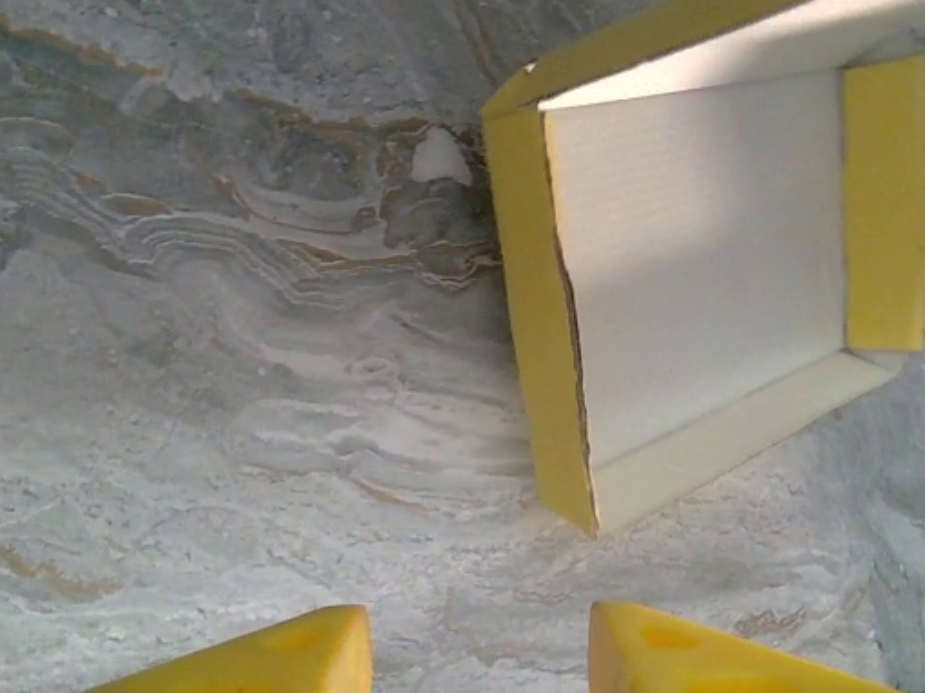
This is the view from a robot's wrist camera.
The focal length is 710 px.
[request] What forward distance along the tool axis separates the fingertips from the paper box @ x=708, y=167 in inches? Return JSON.
[reply] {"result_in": 8.7}
[request] Say whether the arm needs to shift left or right to align with the paper box @ x=708, y=167. Return JSON.
[reply] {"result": "right"}
[request] In the image, to point at the paper box @ x=708, y=167, up or down for the end effector? Return JSON.
[reply] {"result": "up"}
